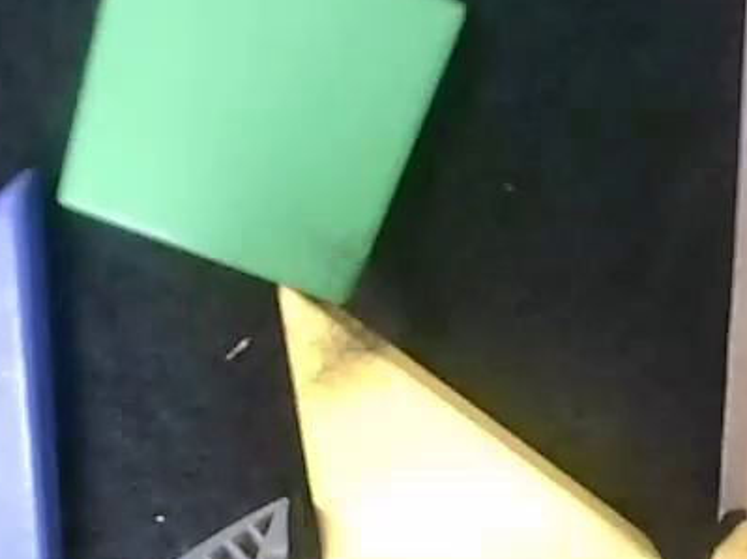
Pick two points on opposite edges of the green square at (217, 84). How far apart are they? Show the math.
Actual span ≈ 3.5 cm
Endpoints: (91, 40), (409, 153)
Apparent span = sqrt((409 - 91)^2 + (153 - 40)^2) = 337 px
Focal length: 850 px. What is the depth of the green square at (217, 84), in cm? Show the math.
Distance from the camera = focal length * actual span / apparent span = 850 * 3.5 / 337 = 8.8 cm
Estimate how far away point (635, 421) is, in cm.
11.8
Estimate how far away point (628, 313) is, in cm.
11.0
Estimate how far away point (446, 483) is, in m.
0.12
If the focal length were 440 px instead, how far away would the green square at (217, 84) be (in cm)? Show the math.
Distance from the camera = focal length * actual span / apparent span = 440 * 3.5 / 337 = 4.6 cm
